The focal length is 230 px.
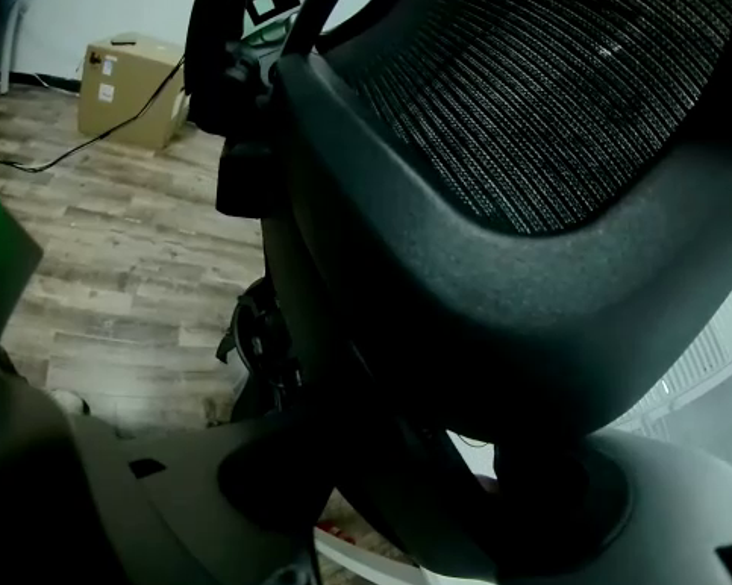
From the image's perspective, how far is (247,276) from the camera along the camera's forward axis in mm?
1167

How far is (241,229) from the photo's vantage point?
4.235 ft

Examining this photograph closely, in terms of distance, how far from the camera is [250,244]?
127.8cm

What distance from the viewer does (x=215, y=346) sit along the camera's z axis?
0.903 meters

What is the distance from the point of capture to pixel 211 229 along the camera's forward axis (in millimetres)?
1164

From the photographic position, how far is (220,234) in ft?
3.889

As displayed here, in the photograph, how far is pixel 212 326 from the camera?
3.083ft
